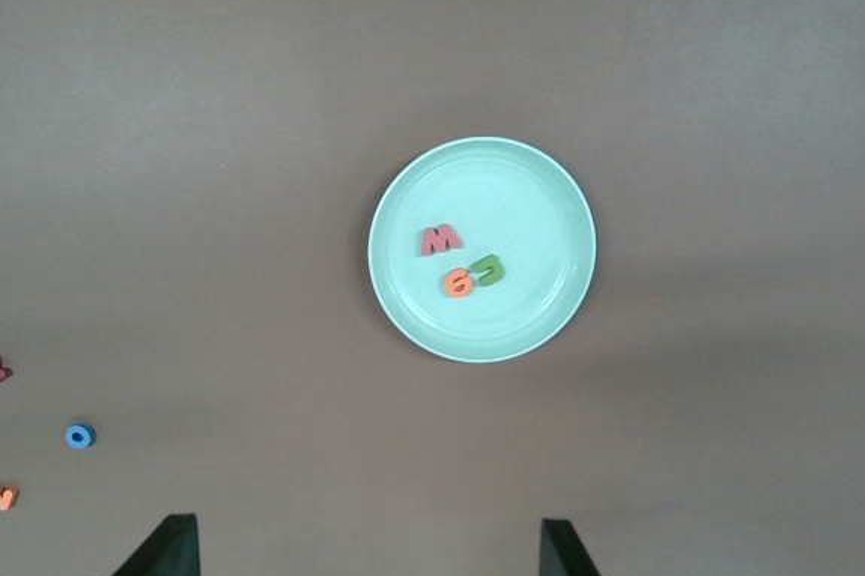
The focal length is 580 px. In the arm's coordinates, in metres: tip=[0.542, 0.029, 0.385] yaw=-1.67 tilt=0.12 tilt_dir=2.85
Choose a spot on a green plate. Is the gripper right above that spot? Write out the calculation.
Green plate: pixel (530, 197)
Going straight down, the gripper lands at: (406, 289)
Offset right in the image ≈ 0.109 m
Offset up in the image ≈ 0.081 m
Image right, in the arm's axes = (cos(yaw), sin(yaw)) = (cos(-1.67), sin(-1.67)) = (-0.099, -0.995)
Image up, in the arm's axes = (-sin(yaw), cos(yaw)) = (0.995, -0.099)
Move = offset right · image right + offset up · image up = 0.109 · (-0.099, -0.995) + 0.081 · (0.995, -0.099) = (0.070, -0.116) m
New position = tip + move = (0.542, 0.029) + (0.070, -0.116) = (0.612, -0.087) m
Length of the move = √(0.070² + (-0.116)²) = 0.135 m
Lined up (within 0.02 m)? 0.135 ≥ 0.02, so no
